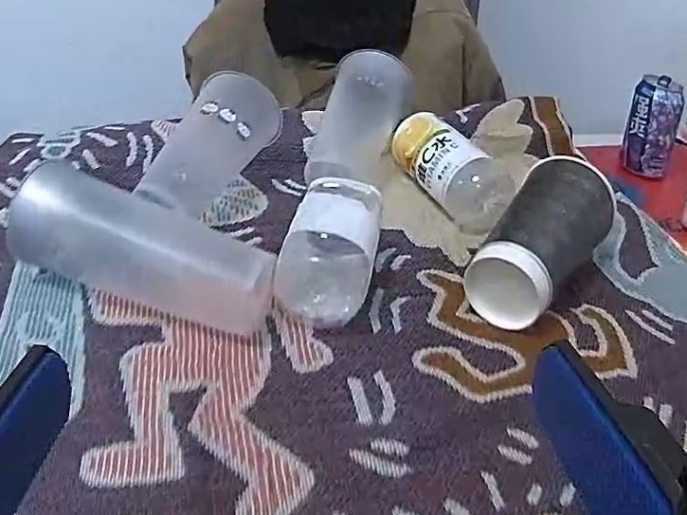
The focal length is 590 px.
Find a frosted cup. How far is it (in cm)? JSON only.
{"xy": [232, 119], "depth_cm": 49.9}
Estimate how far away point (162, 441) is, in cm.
29.6
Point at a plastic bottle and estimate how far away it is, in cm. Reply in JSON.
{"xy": [453, 171], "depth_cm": 48.7}
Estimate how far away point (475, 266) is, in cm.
37.9
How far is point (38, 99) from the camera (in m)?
1.73
